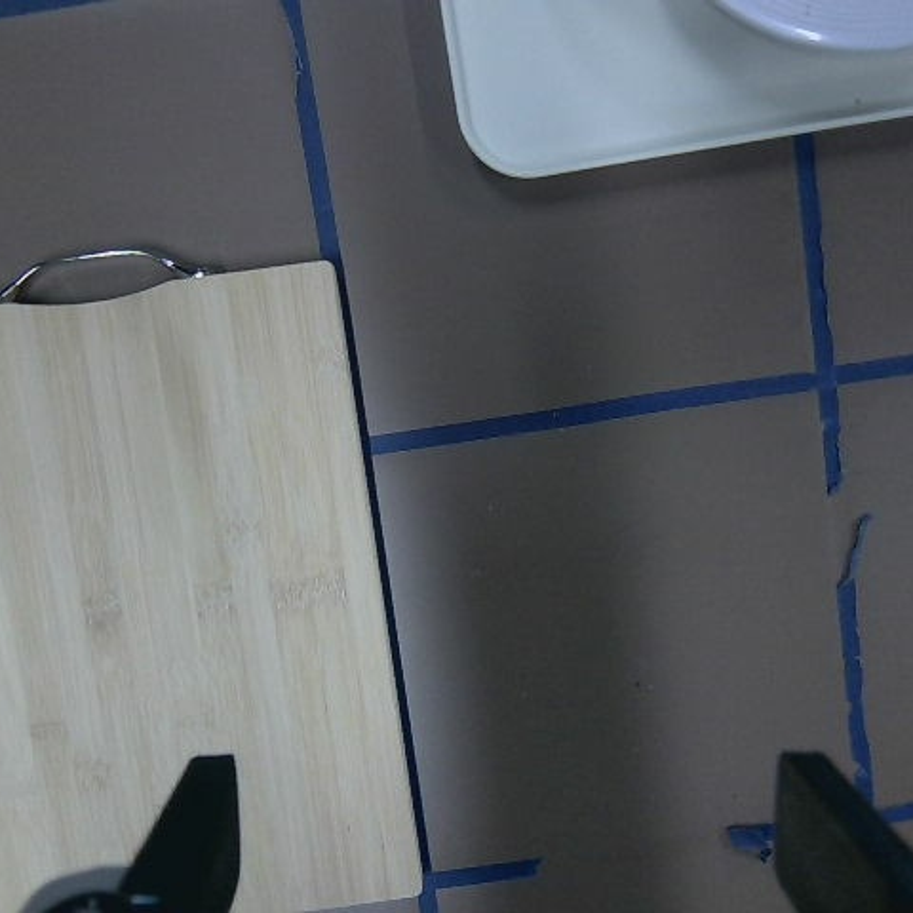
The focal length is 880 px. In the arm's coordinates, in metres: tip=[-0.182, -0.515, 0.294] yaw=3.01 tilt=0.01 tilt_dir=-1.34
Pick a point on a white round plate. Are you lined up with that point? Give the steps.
White round plate: at (875, 33)
Going straight down, the gripper lands at: (457, 514)
Offset right in the image ≈ 0.202 m
Offset up in the image ≈ 0.233 m
Image right, in the arm's axes = (cos(yaw), sin(yaw)) = (cos(3.01), sin(3.01)) = (-0.991, 0.131)
Image up, in the arm's axes = (-sin(yaw), cos(yaw)) = (-0.131, -0.991)
Move = offset right × image right + offset up × image up = 0.202 × (-0.991, 0.131) + 0.233 × (-0.131, -0.991) = (-0.231, -0.204) m
Goal = tip + move = (-0.182, -0.515) + (-0.231, -0.204) = (-0.413, -0.719) m
Length of the move = √((-0.231)² + (-0.204)²) = 0.308 m
Lined up (within 0.02 m)? 0.308 ≥ 0.02, so no
